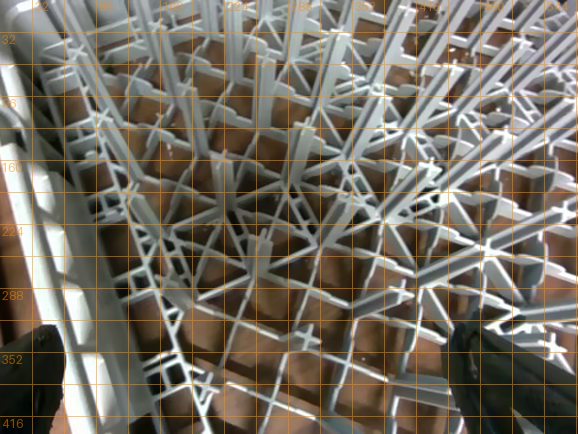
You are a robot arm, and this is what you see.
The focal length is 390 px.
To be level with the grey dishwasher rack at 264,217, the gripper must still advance 7.3in.
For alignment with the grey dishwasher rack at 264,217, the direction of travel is right.
